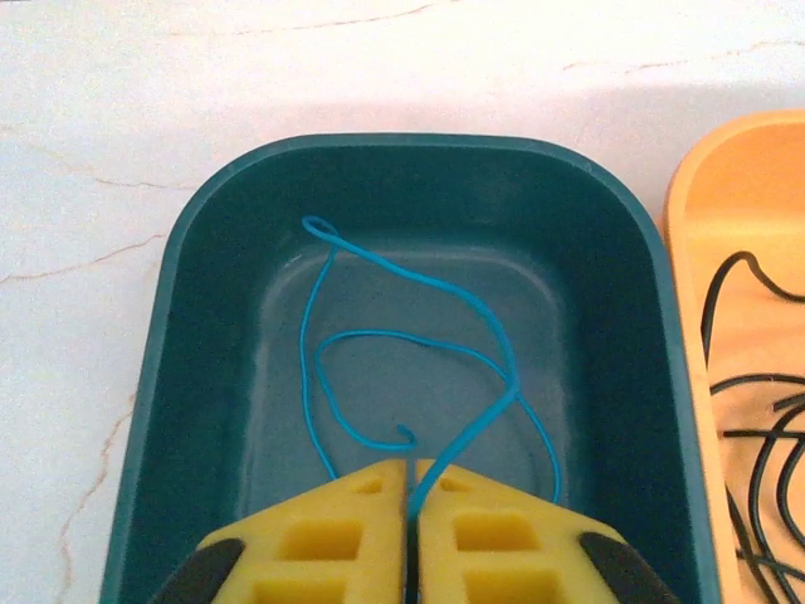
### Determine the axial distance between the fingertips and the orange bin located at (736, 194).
Approx. 13.7 centimetres.

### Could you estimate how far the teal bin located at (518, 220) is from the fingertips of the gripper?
Approx. 13.6 centimetres.

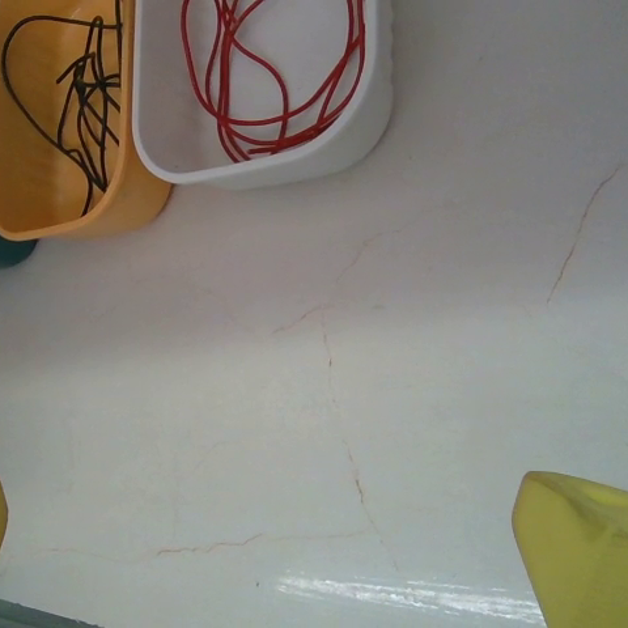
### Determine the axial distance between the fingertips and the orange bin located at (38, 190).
Approx. 37.6 centimetres.

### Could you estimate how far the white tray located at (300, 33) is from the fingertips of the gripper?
Approx. 33.1 centimetres.

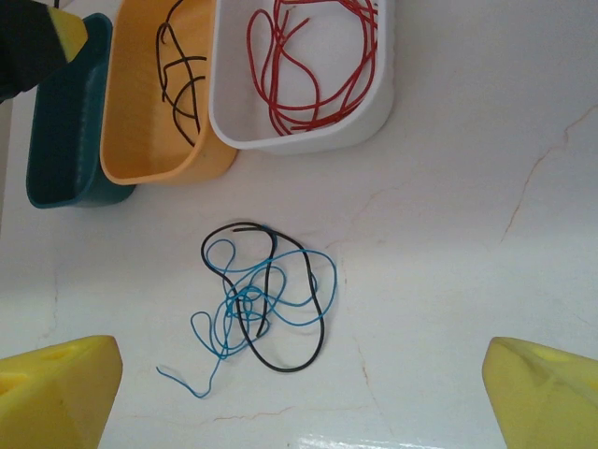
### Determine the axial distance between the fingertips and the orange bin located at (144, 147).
Approx. 37.3 centimetres.

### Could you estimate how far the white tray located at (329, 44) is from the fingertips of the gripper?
Approx. 32.8 centimetres.

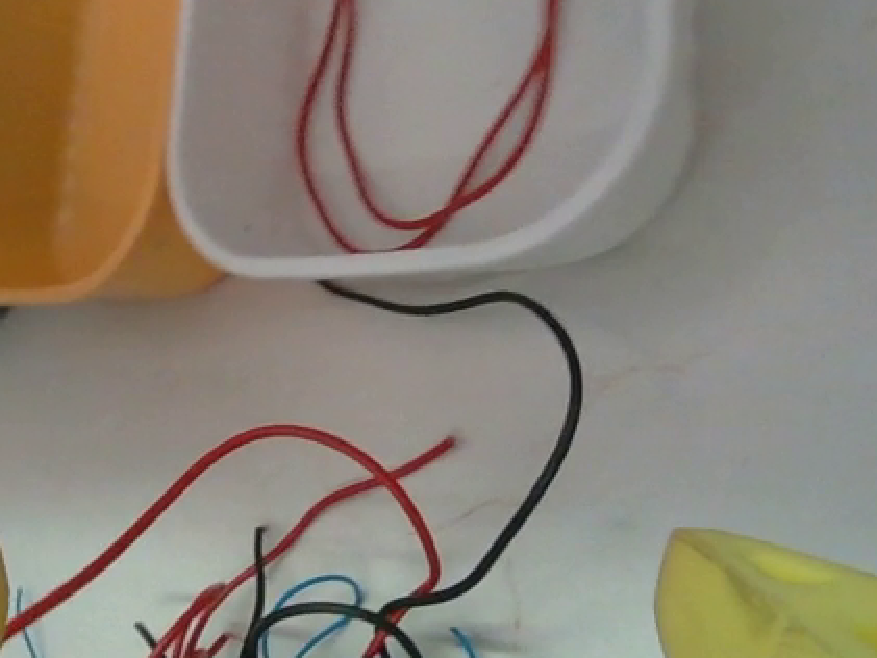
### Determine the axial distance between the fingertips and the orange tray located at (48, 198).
Approx. 32.0 centimetres.

